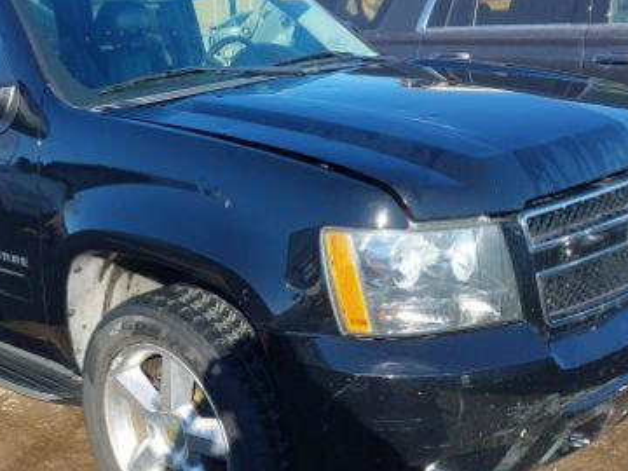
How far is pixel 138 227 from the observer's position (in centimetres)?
260

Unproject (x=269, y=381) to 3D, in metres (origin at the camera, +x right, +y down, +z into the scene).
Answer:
(-0.12, 0.40, 2.49)

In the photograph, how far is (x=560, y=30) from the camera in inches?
217

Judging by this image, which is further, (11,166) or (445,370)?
(11,166)

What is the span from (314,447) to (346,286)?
446 millimetres

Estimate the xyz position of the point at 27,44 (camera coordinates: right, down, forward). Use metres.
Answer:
(-0.99, -0.66, 3.05)

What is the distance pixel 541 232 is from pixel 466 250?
229 mm

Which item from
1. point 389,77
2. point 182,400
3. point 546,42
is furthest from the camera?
point 546,42

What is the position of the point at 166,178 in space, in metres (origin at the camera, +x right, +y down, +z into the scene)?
(-0.42, -0.16, 2.55)

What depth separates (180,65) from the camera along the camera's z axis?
10.8 feet

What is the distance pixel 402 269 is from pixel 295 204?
31cm

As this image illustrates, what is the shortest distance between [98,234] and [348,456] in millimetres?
1005

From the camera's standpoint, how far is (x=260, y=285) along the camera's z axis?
2.37 m

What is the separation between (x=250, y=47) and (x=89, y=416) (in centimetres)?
156

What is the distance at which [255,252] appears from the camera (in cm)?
237

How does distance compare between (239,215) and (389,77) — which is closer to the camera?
(239,215)

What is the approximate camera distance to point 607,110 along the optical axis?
2.90m

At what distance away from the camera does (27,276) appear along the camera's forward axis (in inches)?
119

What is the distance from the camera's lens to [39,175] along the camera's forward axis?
2893 millimetres

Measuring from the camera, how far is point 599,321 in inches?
102

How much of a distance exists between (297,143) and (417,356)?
654mm

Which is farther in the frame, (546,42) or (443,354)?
(546,42)

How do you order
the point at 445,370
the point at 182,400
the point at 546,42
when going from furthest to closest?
the point at 546,42 → the point at 182,400 → the point at 445,370
